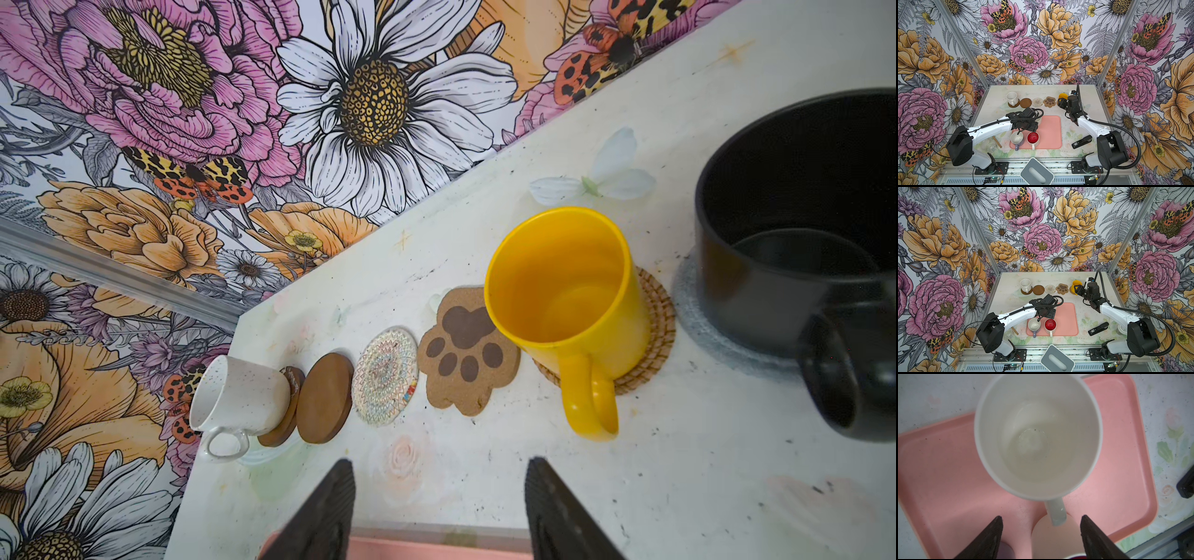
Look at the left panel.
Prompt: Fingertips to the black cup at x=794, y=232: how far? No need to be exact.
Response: 25 cm

